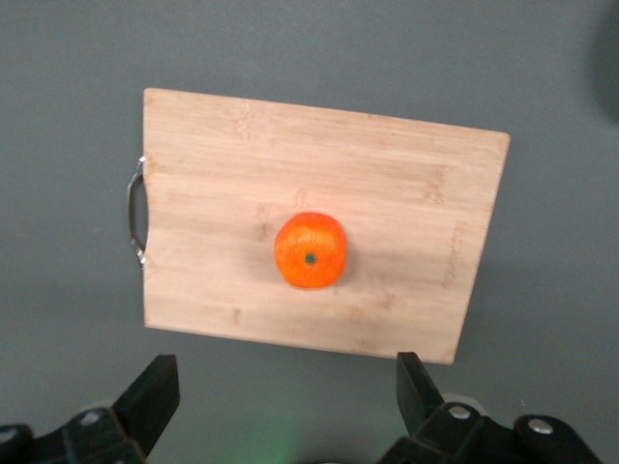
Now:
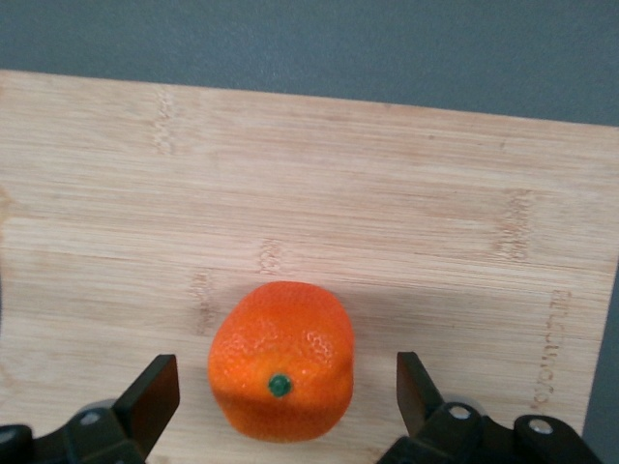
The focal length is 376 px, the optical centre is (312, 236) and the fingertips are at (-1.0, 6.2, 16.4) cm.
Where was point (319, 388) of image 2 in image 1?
[329, 260]
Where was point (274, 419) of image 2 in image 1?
[307, 275]
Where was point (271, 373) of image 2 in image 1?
[306, 254]
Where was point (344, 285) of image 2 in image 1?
[342, 215]
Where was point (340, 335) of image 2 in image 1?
[340, 238]
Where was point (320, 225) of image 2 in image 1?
[330, 182]
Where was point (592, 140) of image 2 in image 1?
[481, 138]
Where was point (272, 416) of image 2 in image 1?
[306, 273]
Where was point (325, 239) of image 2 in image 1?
[332, 189]
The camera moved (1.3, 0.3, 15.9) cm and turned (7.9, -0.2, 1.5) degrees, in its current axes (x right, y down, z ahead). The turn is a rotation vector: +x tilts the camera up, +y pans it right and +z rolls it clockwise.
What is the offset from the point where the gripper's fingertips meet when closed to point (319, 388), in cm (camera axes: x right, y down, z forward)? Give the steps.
Match in image 1: (329, 260)
Lens distortion: small
Without the rotation = (329, 260) rotated by (-7.9, 0.2, -1.5) degrees = (332, 312)
Shift in y = 312 - 388 = -76 px
Pixels from centre = 312 - 236 = 76 px
Depth = (focal length · move down - pixels from centre · move ahead) / shift = (376 · 0.3 - 76 · 15.9) / (-76) = (112.8 - 1208.4) / (-76) = -1095.6 / (-76) = 14.4 cm
Right of the camera = (x - centre x) · depth / focal length = (319 - 312) · 14.4 / 376 = 0.3 cm
Down from the camera = (y - centre y) · depth / focal length = (388 - 236) · 14.4 / 376 = 5.8 cm
Offset = (right, down, depth) - fingertips = (0.3, 5.8, 14.4) - (-1.0, 6.2, 16.4) = (1.3, -0.4, -2.0) cm
Between the fingers? yes
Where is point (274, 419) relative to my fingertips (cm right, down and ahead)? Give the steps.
Match in image 1: (307, 275)
Lens distortion: small
Without the rotation = (307, 275) rotated by (-7.9, 0.2, -1.5) degrees = (310, 329)
Shift in y = 329 - 419 = -90 px
Pixels from centre = 329 - 236 = 93 px
Depth = (focal length · move down - pixels from centre · move ahead) / shift = (376 · 0.3 - 93 · 15.9) / (-90) = (112.8 - 1478.7) / (-90) = -1365.9 / (-90) = 15.2 cm
Right of the camera = (x - centre x) · depth / focal length = (274 - 312) · 15.2 / 376 = -1.5 cm
Down from the camera = (y - centre y) · depth / focal length = (419 - 236) · 15.2 / 376 = 7.4 cm
Offset = (right, down, depth) - fingertips = (-1.5, 7.4, 15.2) - (-1.0, 6.2, 16.4) = (-0.5, 1.2, -1.2) cm
Between the fingers? maybe
